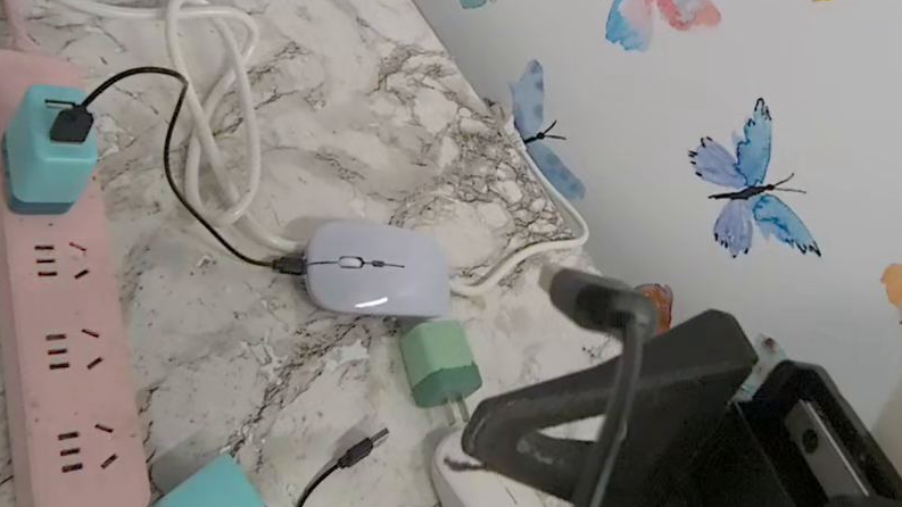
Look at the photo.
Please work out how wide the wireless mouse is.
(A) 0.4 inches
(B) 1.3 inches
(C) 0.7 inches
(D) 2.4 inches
D
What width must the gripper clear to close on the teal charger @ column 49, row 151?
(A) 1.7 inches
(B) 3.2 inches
A
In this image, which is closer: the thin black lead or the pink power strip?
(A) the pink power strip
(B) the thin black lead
A
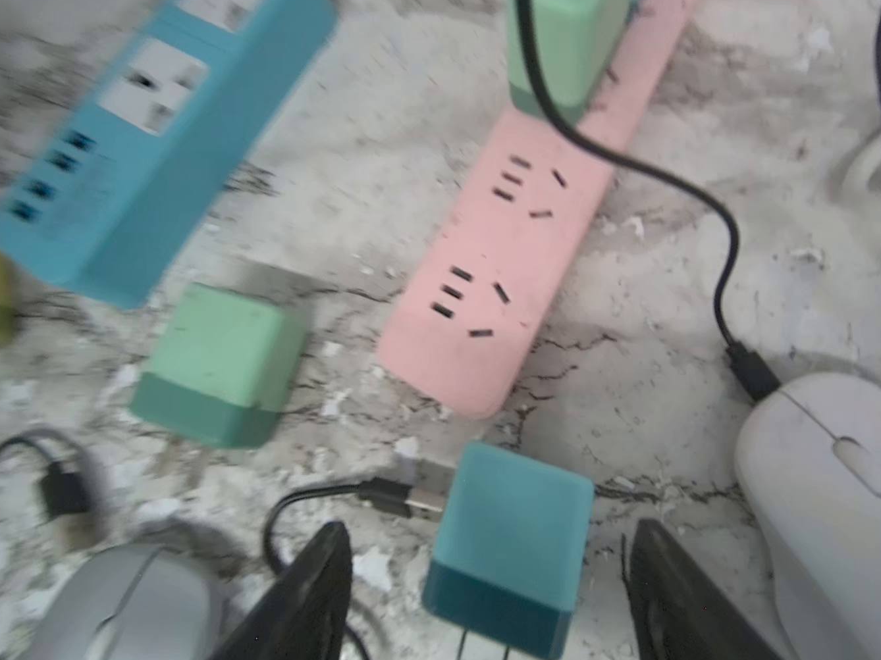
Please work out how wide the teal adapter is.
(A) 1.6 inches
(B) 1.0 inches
A
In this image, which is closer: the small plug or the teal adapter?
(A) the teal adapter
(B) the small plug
A
